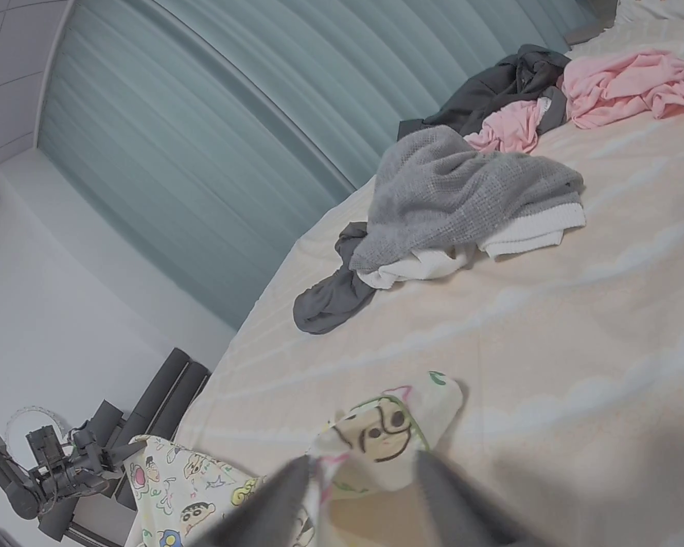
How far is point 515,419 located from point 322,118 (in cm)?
140.3

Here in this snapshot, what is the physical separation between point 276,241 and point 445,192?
1579 millimetres

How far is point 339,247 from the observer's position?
0.395 meters

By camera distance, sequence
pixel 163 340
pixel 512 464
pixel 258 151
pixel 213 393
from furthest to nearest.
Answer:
pixel 163 340 → pixel 258 151 → pixel 213 393 → pixel 512 464

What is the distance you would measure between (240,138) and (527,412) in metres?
1.641

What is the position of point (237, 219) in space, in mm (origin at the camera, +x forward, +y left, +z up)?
(1671, 670, 355)

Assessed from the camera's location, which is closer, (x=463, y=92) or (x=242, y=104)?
(x=463, y=92)

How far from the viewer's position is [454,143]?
26.8 centimetres

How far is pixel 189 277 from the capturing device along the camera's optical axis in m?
2.016

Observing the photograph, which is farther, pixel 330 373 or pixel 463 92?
pixel 463 92

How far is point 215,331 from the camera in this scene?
7.179ft

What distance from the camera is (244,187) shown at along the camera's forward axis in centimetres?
153.7

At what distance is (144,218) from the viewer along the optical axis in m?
1.764

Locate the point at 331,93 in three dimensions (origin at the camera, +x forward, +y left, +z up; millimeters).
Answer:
(1154, 55, 846)

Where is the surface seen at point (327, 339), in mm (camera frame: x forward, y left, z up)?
(320, 19, -81)

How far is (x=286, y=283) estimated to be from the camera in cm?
76.4

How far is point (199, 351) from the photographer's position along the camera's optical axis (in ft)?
6.627

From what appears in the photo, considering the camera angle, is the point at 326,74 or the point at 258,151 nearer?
the point at 326,74

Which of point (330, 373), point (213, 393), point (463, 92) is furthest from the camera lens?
point (213, 393)

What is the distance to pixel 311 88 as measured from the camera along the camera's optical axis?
1.156 metres

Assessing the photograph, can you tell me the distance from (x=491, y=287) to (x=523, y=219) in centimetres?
6.3

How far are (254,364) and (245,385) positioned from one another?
4.9 centimetres

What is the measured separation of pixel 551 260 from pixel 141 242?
2497 mm
